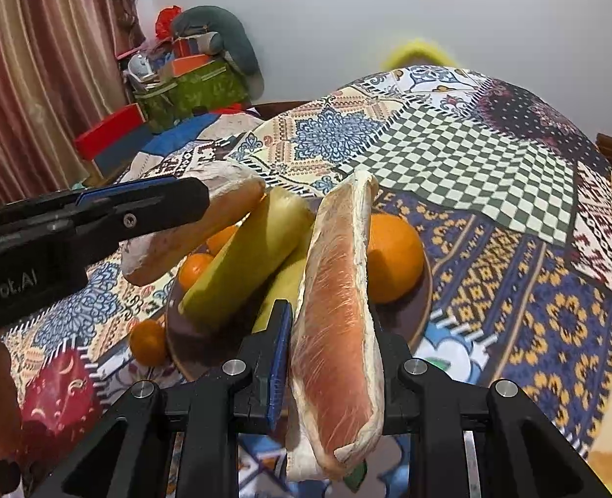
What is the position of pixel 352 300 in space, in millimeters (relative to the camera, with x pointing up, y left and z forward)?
(-14, -13, 83)

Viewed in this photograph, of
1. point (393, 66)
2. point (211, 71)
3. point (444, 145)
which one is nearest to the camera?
point (444, 145)

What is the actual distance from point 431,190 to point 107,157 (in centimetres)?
108.4

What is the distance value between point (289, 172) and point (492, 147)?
263 mm

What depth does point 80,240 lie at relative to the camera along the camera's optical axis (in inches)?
2.52

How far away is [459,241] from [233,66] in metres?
1.624

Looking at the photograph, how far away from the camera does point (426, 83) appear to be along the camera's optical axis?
42.0 centimetres

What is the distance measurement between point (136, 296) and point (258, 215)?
6.07 inches

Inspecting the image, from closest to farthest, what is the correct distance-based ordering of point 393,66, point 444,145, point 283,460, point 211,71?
point 283,460 → point 444,145 → point 393,66 → point 211,71

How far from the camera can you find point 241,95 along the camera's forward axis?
1569 millimetres

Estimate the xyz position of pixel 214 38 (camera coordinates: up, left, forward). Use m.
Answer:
(1.077, 0.493, 1.244)

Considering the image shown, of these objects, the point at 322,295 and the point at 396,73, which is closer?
the point at 322,295

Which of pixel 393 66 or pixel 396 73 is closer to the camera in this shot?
pixel 396 73

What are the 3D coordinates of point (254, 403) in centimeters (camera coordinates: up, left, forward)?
(-3.9, 1.3, 6.9)

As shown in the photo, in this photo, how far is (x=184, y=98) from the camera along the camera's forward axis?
1.286 meters

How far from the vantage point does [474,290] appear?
0.587ft

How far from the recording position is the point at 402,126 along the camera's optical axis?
37.9 centimetres

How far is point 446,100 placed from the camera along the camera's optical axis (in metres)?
0.393

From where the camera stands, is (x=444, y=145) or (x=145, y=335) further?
(x=444, y=145)

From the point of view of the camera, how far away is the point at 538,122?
333 mm

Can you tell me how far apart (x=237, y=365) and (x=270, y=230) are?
108 mm

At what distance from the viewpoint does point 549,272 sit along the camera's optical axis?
17.0 cm

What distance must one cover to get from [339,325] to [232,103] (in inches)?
67.58
